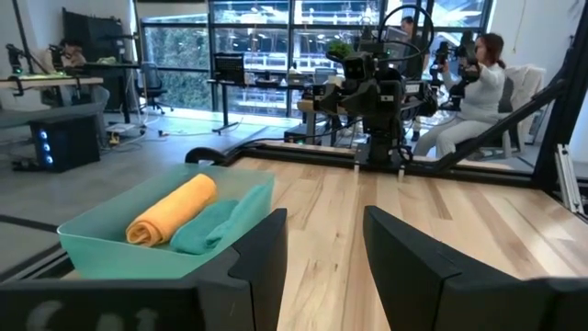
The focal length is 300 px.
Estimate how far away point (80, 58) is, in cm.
280.2
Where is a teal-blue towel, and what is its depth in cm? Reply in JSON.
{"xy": [188, 243], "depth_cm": 35.4}
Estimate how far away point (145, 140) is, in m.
2.96
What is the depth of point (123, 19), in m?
3.36
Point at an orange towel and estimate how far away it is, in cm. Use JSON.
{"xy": [152, 229], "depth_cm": 35.8}
